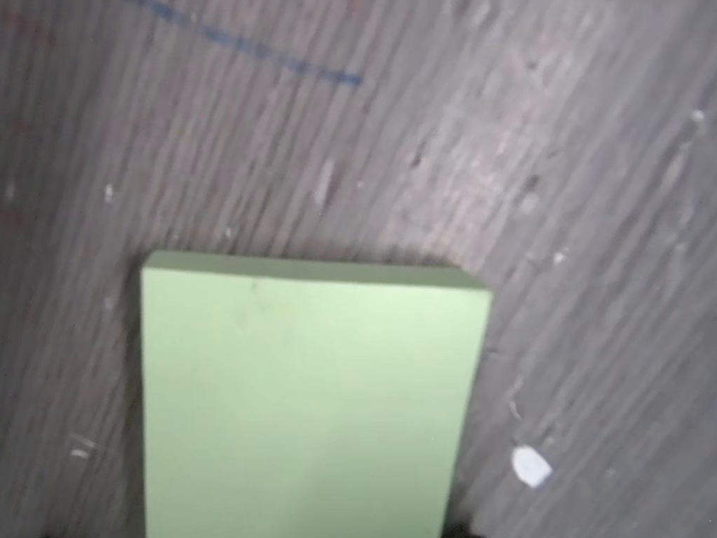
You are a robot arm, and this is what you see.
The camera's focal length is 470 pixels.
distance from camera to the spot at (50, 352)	7 centimeters
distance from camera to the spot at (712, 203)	9 centimeters
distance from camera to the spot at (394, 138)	7 centimeters
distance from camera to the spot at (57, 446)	7 centimeters
